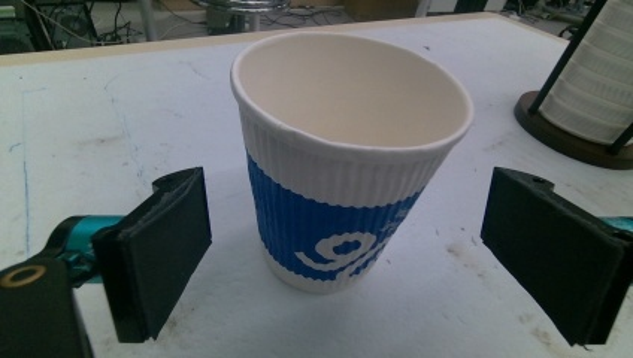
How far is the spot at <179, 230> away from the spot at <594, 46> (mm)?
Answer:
306 millimeters.
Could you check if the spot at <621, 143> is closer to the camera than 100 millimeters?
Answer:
No.
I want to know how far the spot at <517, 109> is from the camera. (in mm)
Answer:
298 millimeters.
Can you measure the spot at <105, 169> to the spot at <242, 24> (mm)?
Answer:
947 millimeters.
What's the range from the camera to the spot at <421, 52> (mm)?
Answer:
390 millimeters.
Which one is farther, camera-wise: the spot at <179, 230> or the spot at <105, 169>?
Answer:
The spot at <105, 169>.
